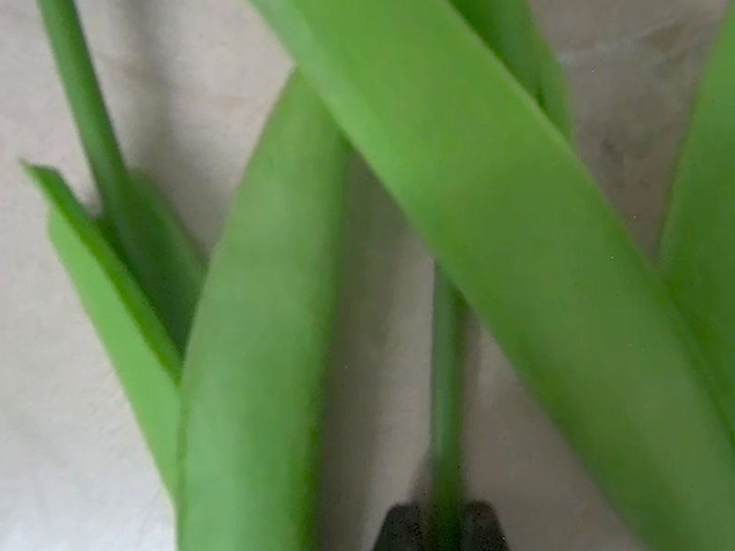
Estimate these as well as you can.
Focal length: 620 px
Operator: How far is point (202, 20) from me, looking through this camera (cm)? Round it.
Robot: 9
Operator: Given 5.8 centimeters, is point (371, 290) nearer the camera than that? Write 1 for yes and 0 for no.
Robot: 0
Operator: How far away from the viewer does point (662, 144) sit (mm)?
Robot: 89
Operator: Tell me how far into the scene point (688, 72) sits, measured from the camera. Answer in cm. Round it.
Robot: 9
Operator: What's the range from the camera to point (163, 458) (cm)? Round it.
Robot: 10
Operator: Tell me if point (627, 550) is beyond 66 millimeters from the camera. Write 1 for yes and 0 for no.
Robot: 1
